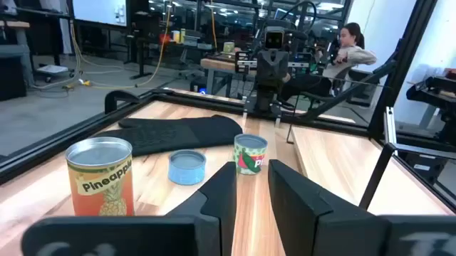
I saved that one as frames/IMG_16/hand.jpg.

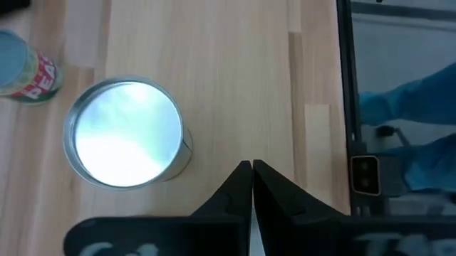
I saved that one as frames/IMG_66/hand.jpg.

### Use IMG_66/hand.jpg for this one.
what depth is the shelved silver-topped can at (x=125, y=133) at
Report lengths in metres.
0.133

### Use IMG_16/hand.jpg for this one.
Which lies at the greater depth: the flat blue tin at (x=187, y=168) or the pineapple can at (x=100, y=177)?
flat blue tin

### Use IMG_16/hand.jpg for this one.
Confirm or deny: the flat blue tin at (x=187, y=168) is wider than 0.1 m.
No.

